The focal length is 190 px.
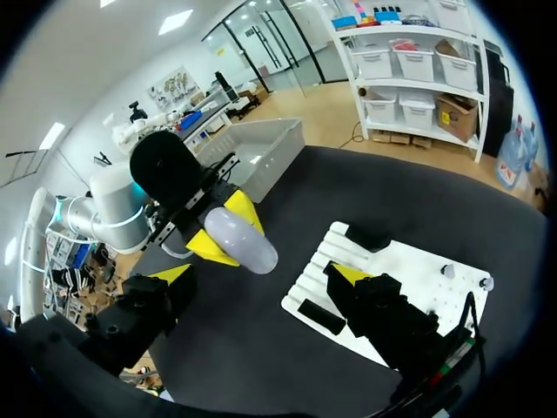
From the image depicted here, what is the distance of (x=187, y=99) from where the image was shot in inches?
135.73

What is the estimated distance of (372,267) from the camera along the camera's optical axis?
208 mm

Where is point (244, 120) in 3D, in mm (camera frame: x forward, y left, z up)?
(3191, 427, 1542)

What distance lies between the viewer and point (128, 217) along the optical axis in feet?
0.837

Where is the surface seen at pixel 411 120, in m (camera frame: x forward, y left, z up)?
(1.006, -1.123, 0.646)

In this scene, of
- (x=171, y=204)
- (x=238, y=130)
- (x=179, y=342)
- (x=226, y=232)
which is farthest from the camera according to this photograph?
(x=238, y=130)

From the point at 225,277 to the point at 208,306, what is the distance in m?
0.068

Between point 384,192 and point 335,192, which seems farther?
point 335,192

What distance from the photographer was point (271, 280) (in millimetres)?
278

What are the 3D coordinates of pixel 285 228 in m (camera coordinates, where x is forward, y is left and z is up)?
(0.333, -0.033, -0.046)

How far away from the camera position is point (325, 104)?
2211 millimetres

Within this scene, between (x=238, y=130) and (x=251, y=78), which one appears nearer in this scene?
(x=238, y=130)

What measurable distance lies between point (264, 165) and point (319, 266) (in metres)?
0.230

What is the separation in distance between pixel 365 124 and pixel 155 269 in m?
1.755

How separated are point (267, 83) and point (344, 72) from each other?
1.817 meters

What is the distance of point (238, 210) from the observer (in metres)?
0.144

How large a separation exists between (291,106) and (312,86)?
86.6cm

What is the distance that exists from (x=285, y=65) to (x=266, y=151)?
12.438 feet

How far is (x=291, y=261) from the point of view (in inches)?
11.24

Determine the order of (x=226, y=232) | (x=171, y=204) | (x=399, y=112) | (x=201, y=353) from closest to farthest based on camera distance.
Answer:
(x=226, y=232) → (x=171, y=204) → (x=201, y=353) → (x=399, y=112)

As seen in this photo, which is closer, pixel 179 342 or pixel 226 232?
pixel 226 232

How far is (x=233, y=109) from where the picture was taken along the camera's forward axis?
327.1cm

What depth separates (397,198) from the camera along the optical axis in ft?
0.839
